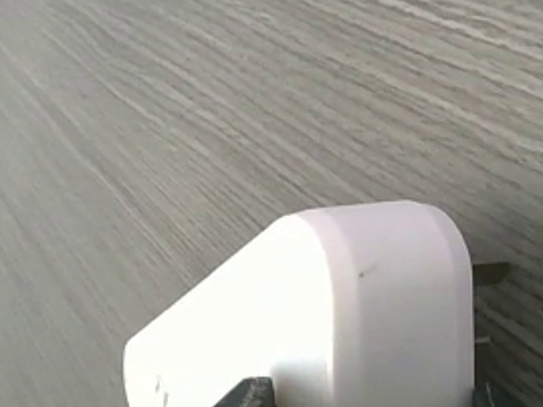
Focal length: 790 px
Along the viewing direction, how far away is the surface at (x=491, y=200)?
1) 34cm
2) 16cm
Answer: 2
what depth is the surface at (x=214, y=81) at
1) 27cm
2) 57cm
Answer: 1
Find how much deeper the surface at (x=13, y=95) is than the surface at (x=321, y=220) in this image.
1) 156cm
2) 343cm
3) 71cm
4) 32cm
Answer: 4
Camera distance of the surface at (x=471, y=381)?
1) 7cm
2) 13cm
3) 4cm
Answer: 2
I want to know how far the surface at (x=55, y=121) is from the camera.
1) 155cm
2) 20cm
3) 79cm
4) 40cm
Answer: 4
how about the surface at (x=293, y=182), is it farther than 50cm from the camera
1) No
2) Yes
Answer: 1
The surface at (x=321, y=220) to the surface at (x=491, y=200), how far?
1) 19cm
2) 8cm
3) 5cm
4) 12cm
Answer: 3
